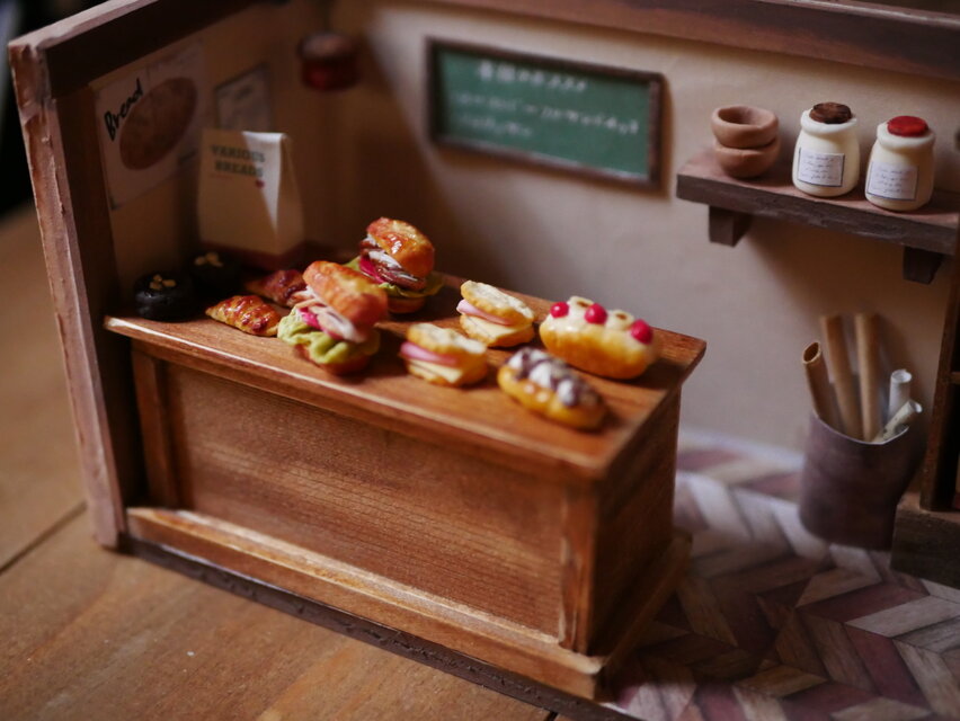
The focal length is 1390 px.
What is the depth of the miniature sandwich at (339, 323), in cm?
30.5
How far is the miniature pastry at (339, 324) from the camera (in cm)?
30.5
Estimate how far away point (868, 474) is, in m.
0.336
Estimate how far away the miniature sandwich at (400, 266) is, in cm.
33.3
